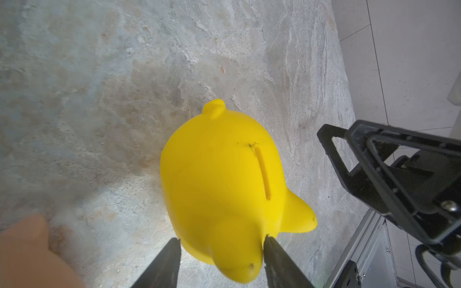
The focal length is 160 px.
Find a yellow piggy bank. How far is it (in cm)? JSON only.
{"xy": [231, 202], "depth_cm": 9.1}
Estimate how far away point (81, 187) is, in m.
0.129
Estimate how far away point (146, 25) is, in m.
0.156
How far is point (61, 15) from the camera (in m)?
0.125
